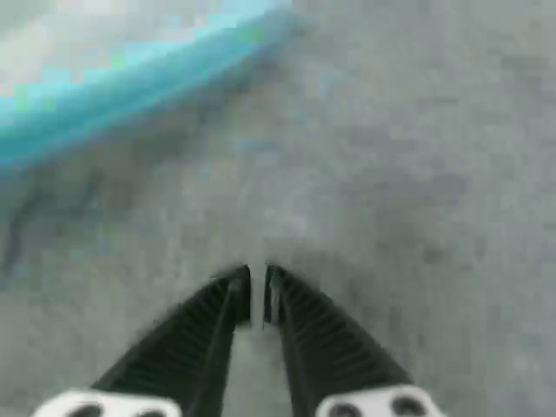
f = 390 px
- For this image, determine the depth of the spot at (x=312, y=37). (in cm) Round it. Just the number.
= 23
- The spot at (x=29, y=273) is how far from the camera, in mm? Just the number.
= 156
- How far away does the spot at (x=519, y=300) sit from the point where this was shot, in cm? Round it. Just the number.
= 18
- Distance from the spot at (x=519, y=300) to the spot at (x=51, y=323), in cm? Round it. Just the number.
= 20
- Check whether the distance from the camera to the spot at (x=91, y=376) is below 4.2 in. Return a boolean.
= false
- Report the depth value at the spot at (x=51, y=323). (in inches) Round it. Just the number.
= 6
